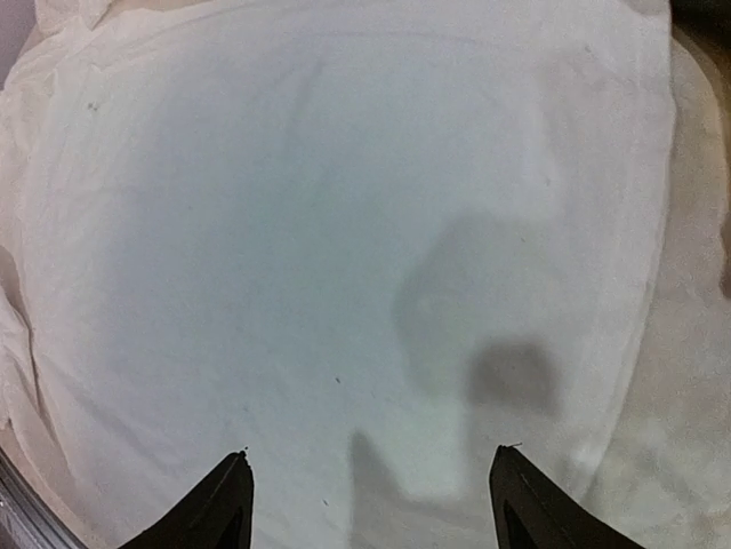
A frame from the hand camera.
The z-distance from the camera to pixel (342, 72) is 8 inches.
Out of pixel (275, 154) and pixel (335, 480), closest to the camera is pixel (335, 480).
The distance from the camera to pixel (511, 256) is 7 inches.
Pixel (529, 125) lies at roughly 7 inches from the camera.
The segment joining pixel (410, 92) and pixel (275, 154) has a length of 3 inches.
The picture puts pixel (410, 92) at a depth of 7 inches.
